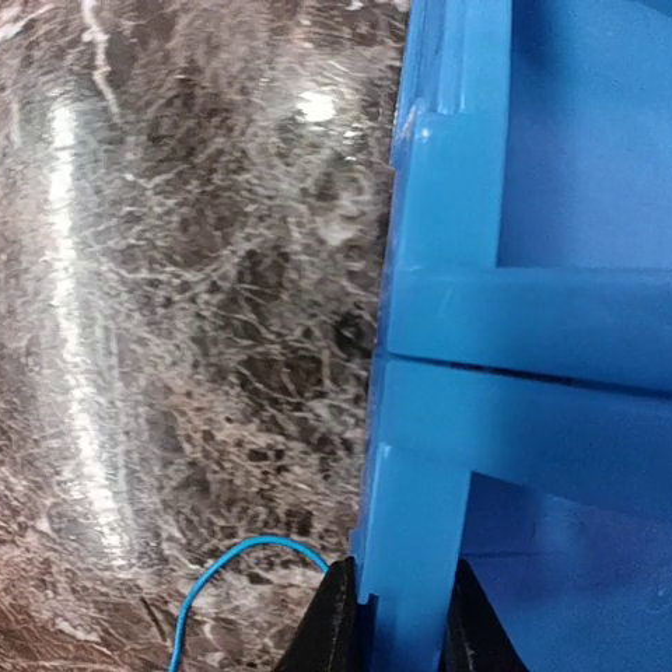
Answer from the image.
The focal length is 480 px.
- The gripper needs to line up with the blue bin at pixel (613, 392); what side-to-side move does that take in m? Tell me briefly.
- 0.021 m right to line up with the blue bin.
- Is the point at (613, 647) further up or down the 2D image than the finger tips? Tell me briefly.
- The point at (613, 647) is further down in the 2D image.
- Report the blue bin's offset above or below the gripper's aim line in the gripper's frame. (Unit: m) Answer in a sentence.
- Move 0.063 m up.
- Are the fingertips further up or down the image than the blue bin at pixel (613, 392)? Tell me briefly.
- In the image, the fingertips appear further down.
